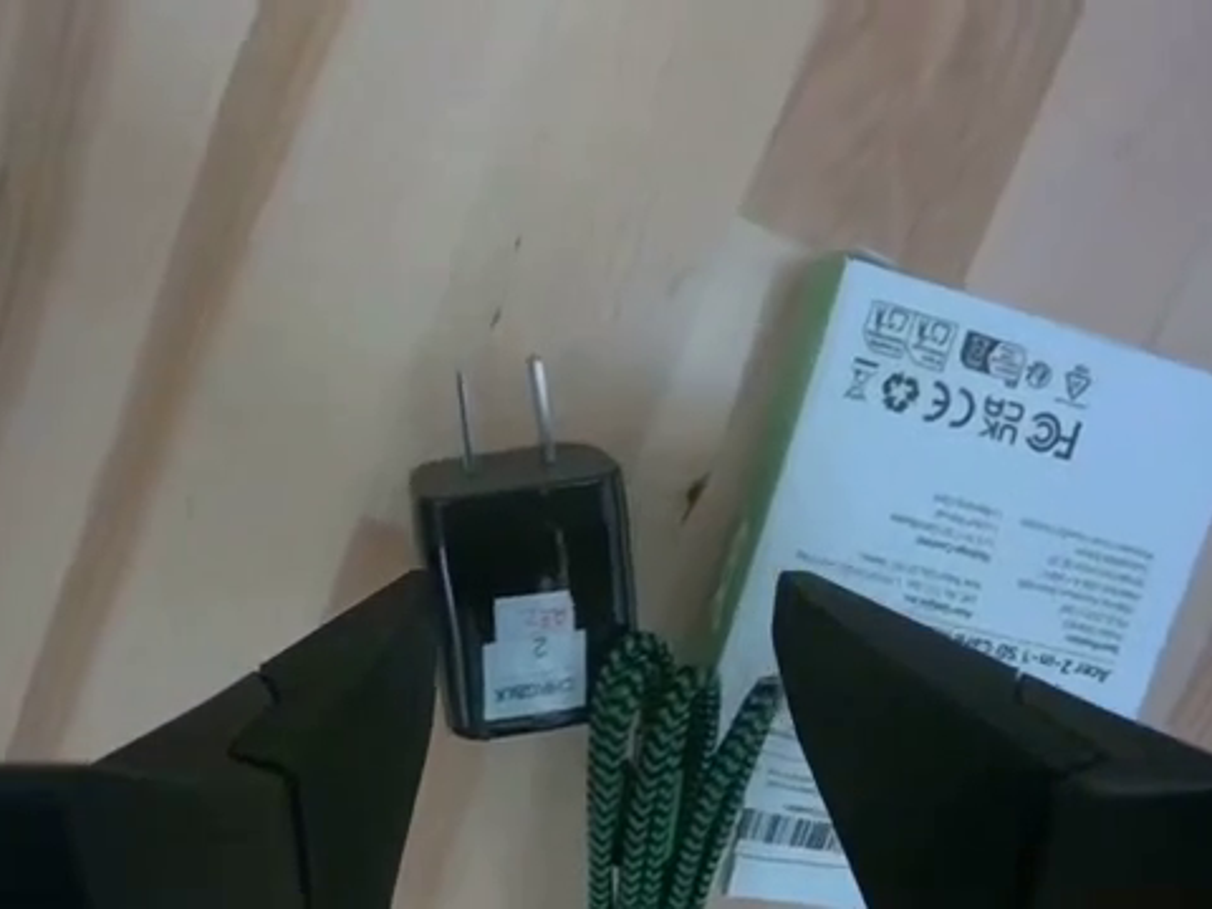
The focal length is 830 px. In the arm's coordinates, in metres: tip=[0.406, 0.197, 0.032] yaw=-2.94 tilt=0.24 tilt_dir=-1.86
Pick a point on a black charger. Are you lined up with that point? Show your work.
Black charger: at (523, 587)
Spot straight below the gripper: (596, 572)
Error right in the picture: about -0.011 m
Error up in the picture: about -0.002 m
Picture right, in the arm's axes = (cos(yaw), sin(yaw)) = (cos(-2.94), sin(-2.94)) = (-0.980, -0.200)
Picture up, in the arm's axes = (-sin(yaw), cos(yaw)) = (0.200, -0.980)
Move = error right * picture right + error up * picture up = -0.011 * (-0.980, -0.200) + (-0.002) * (0.200, -0.980) = (0.010, 0.004) m
New position = tip + move = (0.406, 0.197) + (0.010, 0.004) = (0.416, 0.201) m
Distance to move = sqrt(0.010^2 + 0.004^2) = 0.011 m
Lined up (within 0.02 m)? 0.011 < 0.02, so yes
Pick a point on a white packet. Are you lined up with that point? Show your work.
White packet: at (975, 546)
Spot straight below the gripper: (596, 572)
Error right in the picture: about 0.072 m
Error up in the picture: about -0.002 m
Picture right, in the arm's axes = (cos(yaw), sin(yaw)) = (cos(-2.94), sin(-2.94)) = (-0.980, -0.200)
Picture up, in the arm's axes = (-sin(yaw), cos(yaw)) = (0.200, -0.980)
Move = error right * picture right + error up * picture up = 0.072 * (-0.980, -0.200) + (-0.002) * (0.200, -0.980) = (-0.071, -0.012) m
New position = tip + move = (0.406, 0.197) + (-0.071, -0.012) = (0.335, 0.185) m
Distance to move = sqrt((-0.071)^2 + (-0.012)^2) = 0.072 m
Lined up (within 0.02 m)? 0.072 >= 0.02, so no
